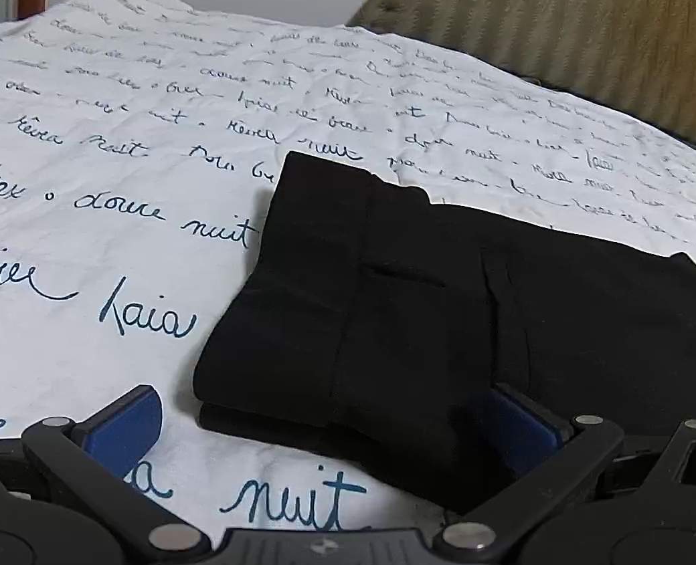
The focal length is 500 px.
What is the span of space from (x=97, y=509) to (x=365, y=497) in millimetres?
90

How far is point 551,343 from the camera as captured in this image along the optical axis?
0.608 feet

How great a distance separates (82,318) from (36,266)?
3.8cm

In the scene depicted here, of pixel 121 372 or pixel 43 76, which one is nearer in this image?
pixel 121 372

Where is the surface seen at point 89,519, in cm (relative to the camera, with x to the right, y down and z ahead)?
(-3.7, 3.5, 5.9)

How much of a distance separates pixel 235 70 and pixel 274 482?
1.379 ft

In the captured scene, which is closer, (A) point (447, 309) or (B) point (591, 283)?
(A) point (447, 309)

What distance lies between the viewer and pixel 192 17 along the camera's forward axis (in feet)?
1.989

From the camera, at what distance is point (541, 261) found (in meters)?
0.232

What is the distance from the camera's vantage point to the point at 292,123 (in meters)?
0.366

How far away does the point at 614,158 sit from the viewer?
0.537m

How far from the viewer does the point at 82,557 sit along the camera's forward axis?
0.167ft

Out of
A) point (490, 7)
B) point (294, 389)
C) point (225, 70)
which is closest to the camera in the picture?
point (294, 389)

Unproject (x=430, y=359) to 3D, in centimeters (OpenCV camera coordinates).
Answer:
(2.8, 2.6, 16.5)

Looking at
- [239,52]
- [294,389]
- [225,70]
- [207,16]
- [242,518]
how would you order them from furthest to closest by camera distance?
[207,16] > [239,52] > [225,70] > [294,389] > [242,518]

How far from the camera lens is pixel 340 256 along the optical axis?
197mm

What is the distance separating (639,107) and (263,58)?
1093mm

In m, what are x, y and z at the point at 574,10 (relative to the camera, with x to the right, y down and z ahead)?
(0.541, -0.632, 0.961)

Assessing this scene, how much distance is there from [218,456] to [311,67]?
18.07 inches

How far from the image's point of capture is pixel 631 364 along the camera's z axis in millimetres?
183

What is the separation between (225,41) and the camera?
0.531 meters

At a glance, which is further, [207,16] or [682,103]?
[682,103]

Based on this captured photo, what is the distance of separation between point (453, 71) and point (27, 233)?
602 millimetres
